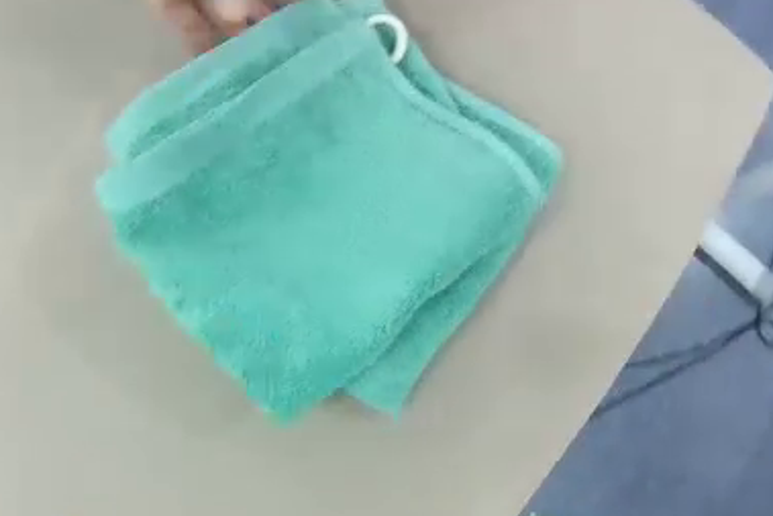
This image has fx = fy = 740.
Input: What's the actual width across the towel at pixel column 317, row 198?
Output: 19.9 centimeters
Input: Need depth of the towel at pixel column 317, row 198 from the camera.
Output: 38.8 centimeters
